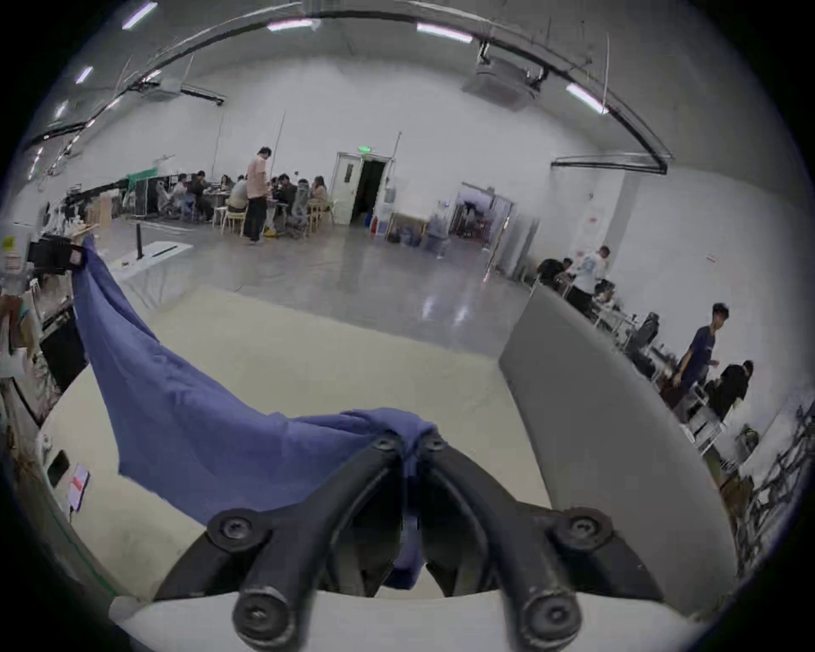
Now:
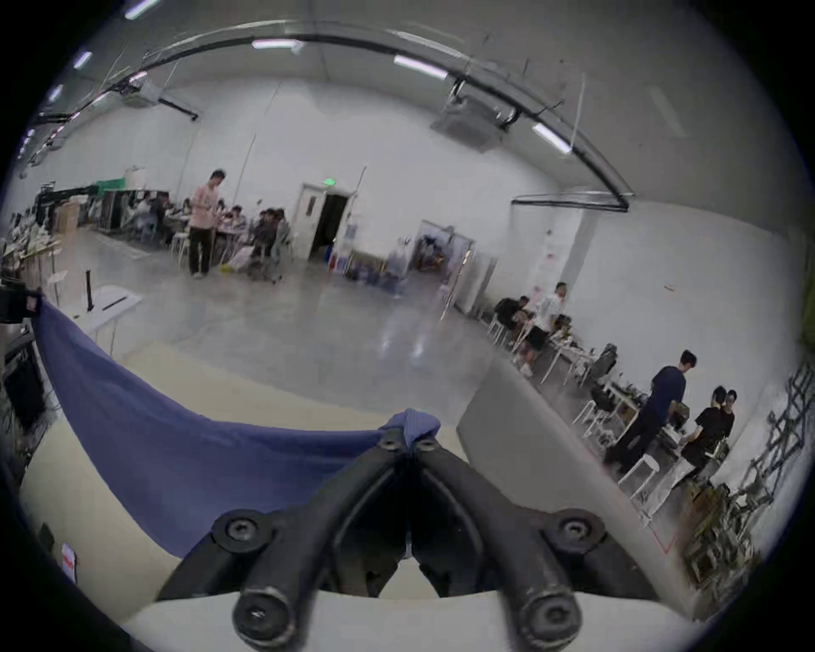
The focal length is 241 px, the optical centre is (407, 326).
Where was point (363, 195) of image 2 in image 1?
[400, 160]
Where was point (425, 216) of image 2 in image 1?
[464, 179]
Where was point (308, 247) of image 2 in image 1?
[349, 212]
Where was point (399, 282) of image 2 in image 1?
[441, 243]
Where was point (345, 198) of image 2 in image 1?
[383, 163]
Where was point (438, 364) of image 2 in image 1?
[482, 318]
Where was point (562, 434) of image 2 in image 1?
[606, 344]
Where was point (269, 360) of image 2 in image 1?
[317, 310]
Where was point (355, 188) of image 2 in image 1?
[391, 153]
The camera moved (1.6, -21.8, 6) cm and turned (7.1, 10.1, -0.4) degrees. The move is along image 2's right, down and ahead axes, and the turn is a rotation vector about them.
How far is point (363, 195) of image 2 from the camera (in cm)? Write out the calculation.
Same point in image 1: (400, 160)
Lens distortion: too large to triangulate
Depth ≈ 575.0 cm
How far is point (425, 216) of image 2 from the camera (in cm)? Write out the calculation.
Same point in image 1: (464, 179)
Lens distortion: too large to triangulate
Depth ≈ 622.6 cm
